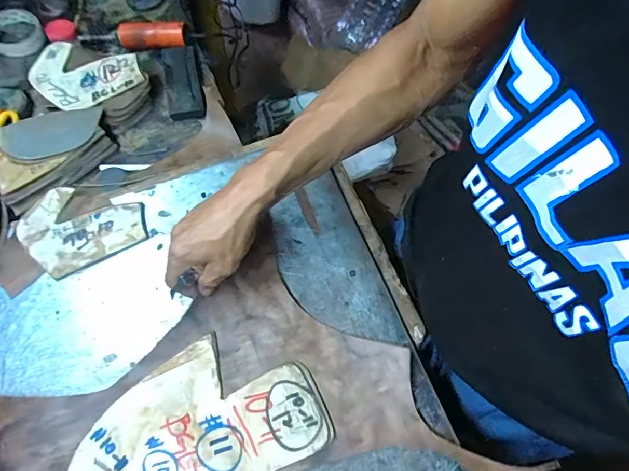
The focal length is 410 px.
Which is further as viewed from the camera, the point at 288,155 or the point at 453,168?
the point at 453,168

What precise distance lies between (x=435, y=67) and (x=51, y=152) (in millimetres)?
490

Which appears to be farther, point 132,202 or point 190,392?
point 132,202

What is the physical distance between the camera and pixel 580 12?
0.198 m

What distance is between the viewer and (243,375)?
0.420m

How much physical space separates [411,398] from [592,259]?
22.9cm

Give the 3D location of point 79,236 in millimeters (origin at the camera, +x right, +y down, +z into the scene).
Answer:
(-282, 1, 492)

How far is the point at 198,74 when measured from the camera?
0.655 m

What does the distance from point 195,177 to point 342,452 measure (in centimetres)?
35.9

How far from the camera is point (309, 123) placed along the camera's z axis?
385 mm

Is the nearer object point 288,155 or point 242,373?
point 288,155

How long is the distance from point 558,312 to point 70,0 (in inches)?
37.10

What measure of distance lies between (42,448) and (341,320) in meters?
0.311

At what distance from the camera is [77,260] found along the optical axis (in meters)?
0.481

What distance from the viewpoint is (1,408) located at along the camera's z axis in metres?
0.396

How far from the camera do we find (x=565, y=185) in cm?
23.0

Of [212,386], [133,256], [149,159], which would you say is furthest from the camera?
[149,159]

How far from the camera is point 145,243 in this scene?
491 millimetres

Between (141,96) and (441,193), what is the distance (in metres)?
0.448

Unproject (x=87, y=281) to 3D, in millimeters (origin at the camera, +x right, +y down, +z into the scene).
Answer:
(-261, 53, 472)

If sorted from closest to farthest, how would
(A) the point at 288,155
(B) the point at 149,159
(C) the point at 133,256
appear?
(A) the point at 288,155 < (C) the point at 133,256 < (B) the point at 149,159

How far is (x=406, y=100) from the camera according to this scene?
382 millimetres

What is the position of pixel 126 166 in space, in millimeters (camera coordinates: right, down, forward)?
(-259, -95, 565)
